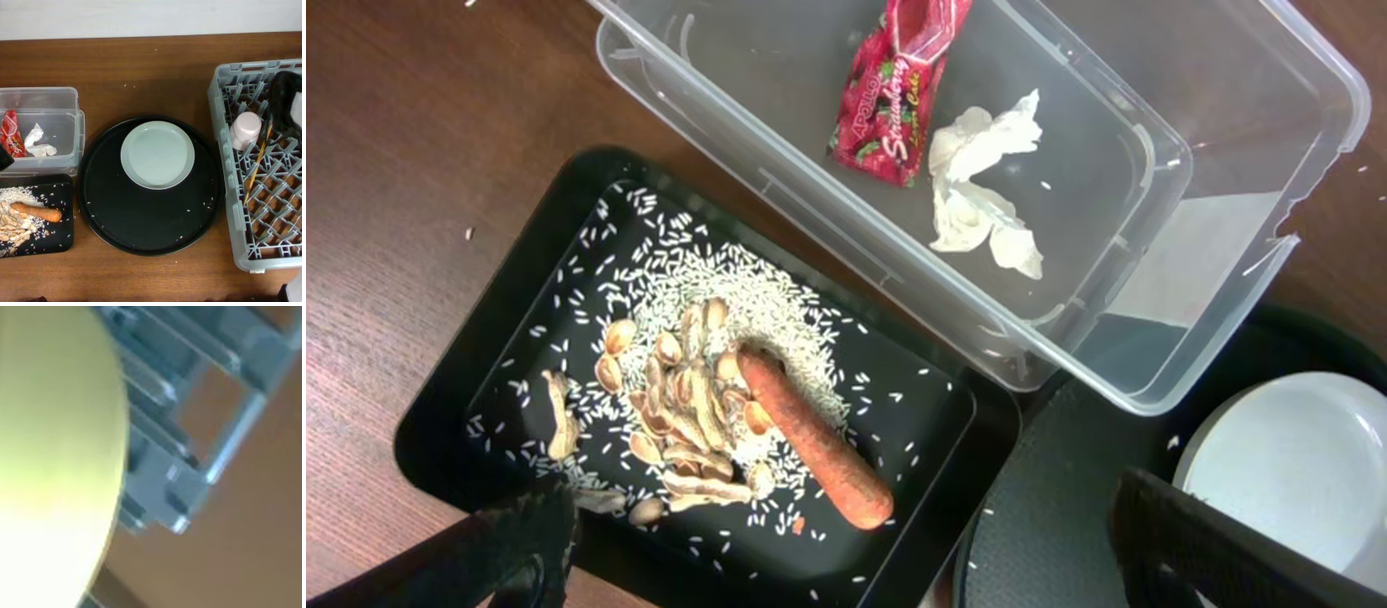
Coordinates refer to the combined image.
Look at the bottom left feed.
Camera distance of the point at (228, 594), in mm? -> Roughly 578 mm.
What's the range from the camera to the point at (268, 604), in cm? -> Roughly 55.9 cm.
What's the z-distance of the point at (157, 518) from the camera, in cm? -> Roughly 39.8 cm.
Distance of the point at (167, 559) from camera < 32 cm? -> No.
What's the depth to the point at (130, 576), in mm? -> Roughly 636 mm.
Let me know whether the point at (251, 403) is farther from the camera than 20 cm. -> Yes.
